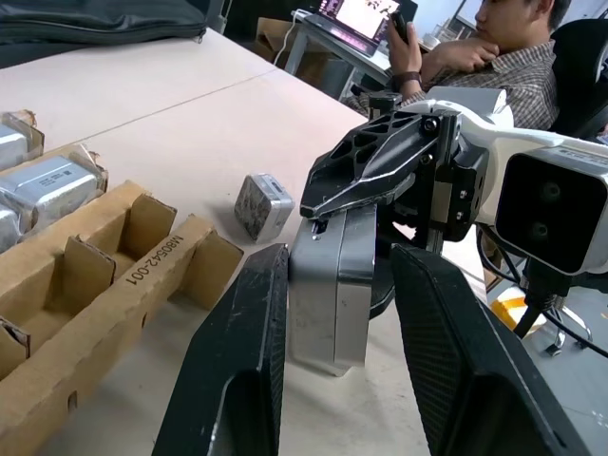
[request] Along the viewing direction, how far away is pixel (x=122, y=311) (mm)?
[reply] 160 millimetres.
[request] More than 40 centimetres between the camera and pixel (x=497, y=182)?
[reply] No.
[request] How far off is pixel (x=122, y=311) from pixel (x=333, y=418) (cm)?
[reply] 12.5 centimetres.
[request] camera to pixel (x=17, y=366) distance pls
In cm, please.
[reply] 13.0 centimetres.
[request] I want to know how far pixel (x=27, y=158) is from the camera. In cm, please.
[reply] 20.4 centimetres.
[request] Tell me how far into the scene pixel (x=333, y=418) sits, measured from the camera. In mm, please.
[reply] 205 millimetres.
